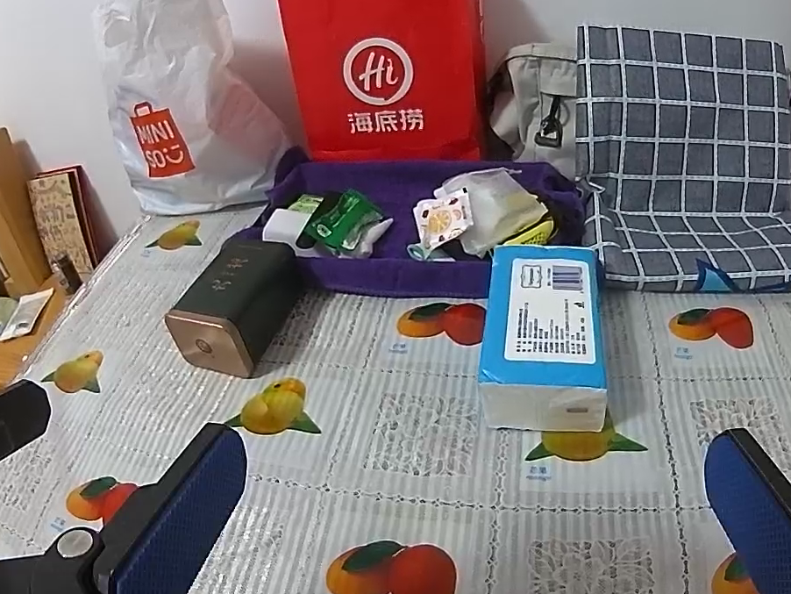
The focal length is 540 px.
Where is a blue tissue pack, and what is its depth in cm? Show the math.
Pixel: (543, 332)
Endpoints: (482, 339), (603, 339)
Apparent span = 603 - 482 = 121 px
Physical span ≈ 8.9 cm
Distance = focal length × physical span / apparent span = 540 × 8.9 / 121 = 39.7 cm
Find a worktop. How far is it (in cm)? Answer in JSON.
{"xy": [554, 564], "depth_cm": 30.6}
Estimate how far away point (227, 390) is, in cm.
43.5
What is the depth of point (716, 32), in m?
0.66
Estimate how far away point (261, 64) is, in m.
0.72
